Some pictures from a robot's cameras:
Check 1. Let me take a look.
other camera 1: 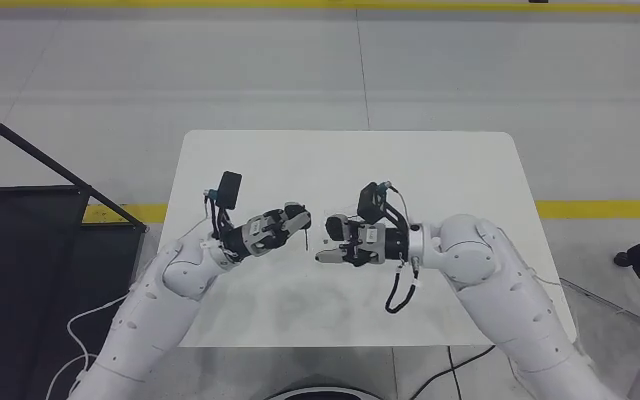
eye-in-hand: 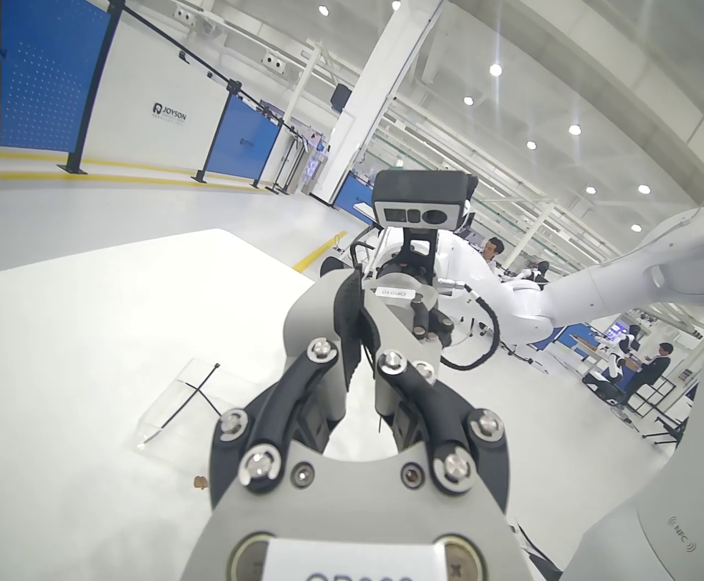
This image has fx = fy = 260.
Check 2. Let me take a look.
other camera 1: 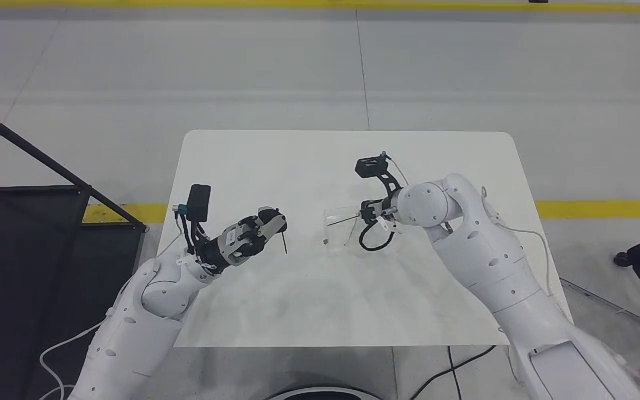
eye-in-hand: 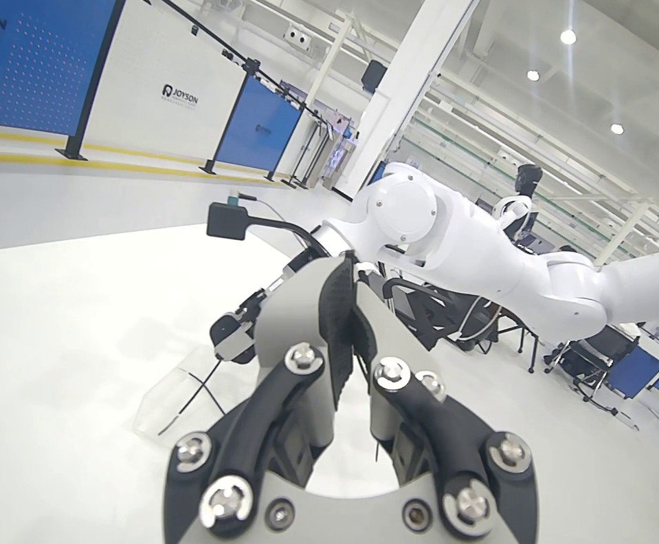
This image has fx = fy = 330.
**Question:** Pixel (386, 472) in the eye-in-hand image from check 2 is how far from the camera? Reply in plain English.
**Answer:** The camera sees pixel (386, 472) in the eye-in-hand image from check 2 at a depth of 0.38 m.

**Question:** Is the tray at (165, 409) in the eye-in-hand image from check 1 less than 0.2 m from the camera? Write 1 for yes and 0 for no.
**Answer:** 0

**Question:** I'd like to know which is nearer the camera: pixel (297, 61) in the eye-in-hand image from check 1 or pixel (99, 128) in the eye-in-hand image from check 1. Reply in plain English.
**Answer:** Between pixel (297, 61) in the eye-in-hand image from check 1 and pixel (99, 128) in the eye-in-hand image from check 1, the one closer to the camera is pixel (99, 128) in the eye-in-hand image from check 1.

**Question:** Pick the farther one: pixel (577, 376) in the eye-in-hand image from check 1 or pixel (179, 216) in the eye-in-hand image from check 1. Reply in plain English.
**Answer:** When pixel (577, 376) in the eye-in-hand image from check 1 and pixel (179, 216) in the eye-in-hand image from check 1 are compared by camera distance, the farther is pixel (577, 376) in the eye-in-hand image from check 1.

